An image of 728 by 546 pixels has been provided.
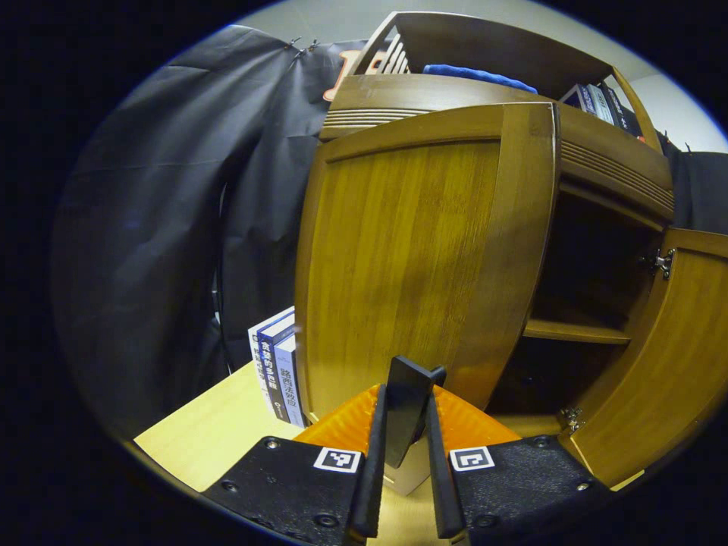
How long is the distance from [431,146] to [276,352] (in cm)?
39.6

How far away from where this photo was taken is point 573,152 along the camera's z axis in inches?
6.71

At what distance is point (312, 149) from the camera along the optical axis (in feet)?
1.998

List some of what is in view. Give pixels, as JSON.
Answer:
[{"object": "dark slim pull handle", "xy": [406, 405]}]

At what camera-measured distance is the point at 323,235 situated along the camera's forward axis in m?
0.263

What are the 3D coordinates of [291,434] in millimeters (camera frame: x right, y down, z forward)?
(-182, 400, 409)

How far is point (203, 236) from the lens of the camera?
551mm

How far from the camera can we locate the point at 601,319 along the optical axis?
0.912ft

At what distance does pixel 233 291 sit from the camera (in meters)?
0.655

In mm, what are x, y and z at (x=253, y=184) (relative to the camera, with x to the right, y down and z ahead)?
(-326, -281, 603)

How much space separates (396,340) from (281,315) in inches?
13.46

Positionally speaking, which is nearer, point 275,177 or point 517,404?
point 517,404

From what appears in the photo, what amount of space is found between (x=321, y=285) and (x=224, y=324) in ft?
2.005

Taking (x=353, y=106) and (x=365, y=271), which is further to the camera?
(x=353, y=106)

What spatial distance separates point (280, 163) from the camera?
0.609 metres

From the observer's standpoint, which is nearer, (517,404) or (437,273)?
(437,273)

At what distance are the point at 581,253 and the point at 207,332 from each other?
1.096 meters

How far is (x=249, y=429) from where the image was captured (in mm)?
395
